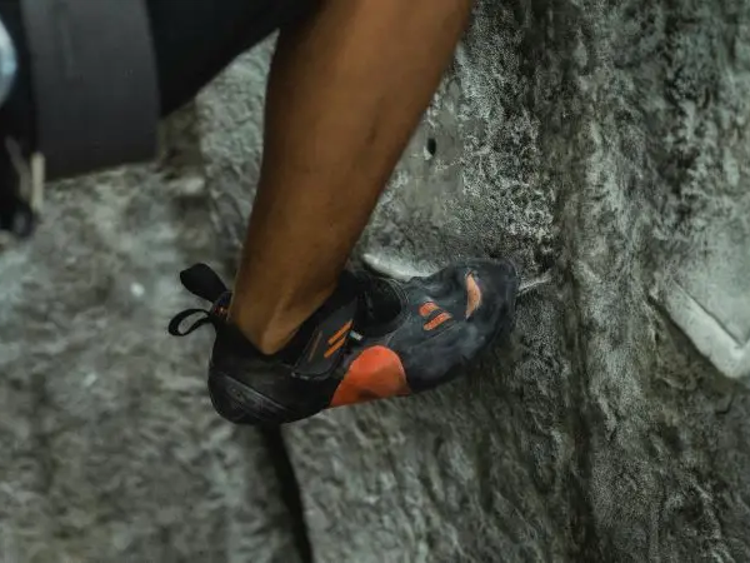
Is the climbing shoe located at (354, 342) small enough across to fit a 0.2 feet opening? No.
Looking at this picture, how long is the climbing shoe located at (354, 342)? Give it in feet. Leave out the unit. 1
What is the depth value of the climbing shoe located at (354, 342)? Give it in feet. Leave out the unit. 5
